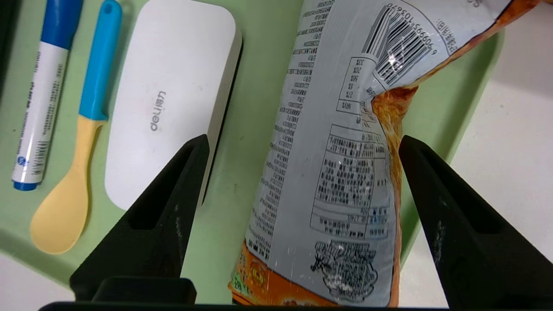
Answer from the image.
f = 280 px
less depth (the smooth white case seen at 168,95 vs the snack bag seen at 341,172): the snack bag
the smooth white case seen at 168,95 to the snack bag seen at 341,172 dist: 10.4 centimeters
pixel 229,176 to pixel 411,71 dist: 12.1 centimeters
